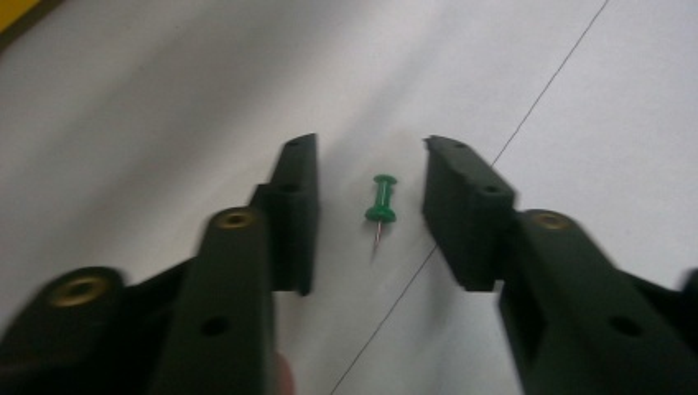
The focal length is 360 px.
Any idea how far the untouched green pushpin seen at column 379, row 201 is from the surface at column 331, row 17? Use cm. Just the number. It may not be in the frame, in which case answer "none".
6.8
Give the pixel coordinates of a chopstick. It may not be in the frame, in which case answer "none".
none
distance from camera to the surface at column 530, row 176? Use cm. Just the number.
11.1
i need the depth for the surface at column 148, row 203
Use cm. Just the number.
10.2
